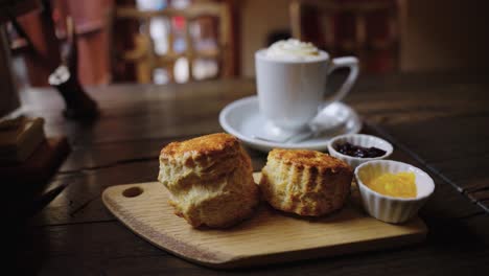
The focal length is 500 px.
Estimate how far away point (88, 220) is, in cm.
39.1
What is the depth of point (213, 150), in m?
0.360
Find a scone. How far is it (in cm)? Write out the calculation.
Pixel: (209, 180)
Endpoints: (167, 145), (251, 213)
Apparent size = √((251 - 167)² + (213 - 145)²) = 108 px
True size ≈ 7.9 cm
Distance from the camera = focal length · true size / apparent size = 500 · 7.9 / 108 = 36.6 cm
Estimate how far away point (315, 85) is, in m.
0.498
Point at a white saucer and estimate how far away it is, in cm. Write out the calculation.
Pixel: (255, 124)
Endpoints: (219, 122), (361, 128)
Apparent size = √((361 - 219)² + (128 - 122)²) = 142 px
True size ≈ 15.9 cm
Distance from the camera = focal length · true size / apparent size = 500 · 15.9 / 142 = 56.0 cm
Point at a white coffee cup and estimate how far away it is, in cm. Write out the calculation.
Pixel: (298, 87)
Endpoints: (258, 100), (357, 65)
Apparent size = √((357 - 258)² + (100 - 65)²) = 105 px
True size ≈ 10.7 cm
Distance from the camera = focal length · true size / apparent size = 500 · 10.7 / 105 = 51.0 cm
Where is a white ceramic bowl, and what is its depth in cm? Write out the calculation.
Pixel: (392, 203)
Endpoints: (356, 181), (425, 201)
Apparent size = √((425 - 356)² + (201 - 181)²) = 72 px
True size ≈ 5.3 cm
Distance from the camera = focal length · true size / apparent size = 500 · 5.3 / 72 = 36.8 cm
